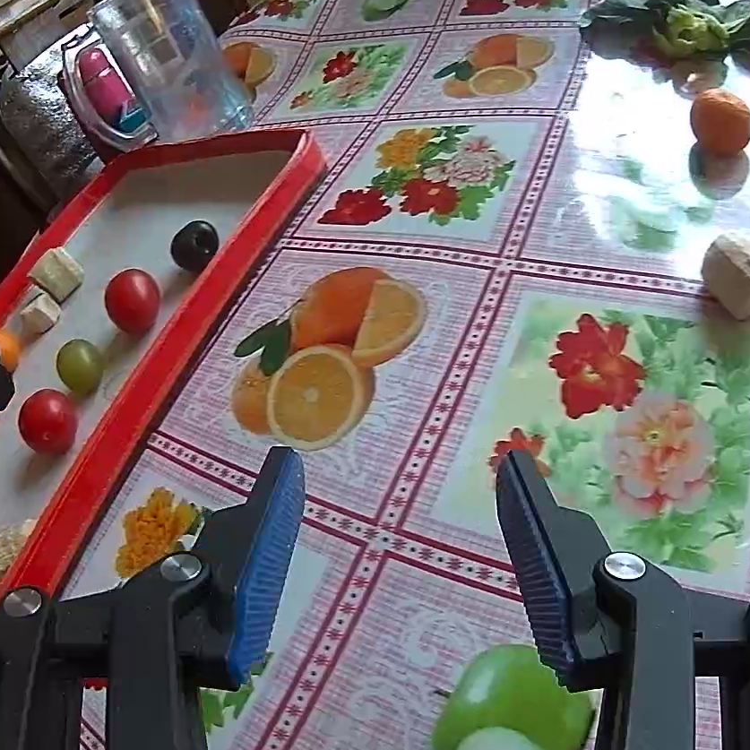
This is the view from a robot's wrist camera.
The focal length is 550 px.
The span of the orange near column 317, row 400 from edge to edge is 4 centimeters.
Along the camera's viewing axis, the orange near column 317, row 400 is 21 centimeters out.
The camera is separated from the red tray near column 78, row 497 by 18 centimeters.
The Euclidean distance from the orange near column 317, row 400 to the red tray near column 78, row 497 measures 11 centimeters.
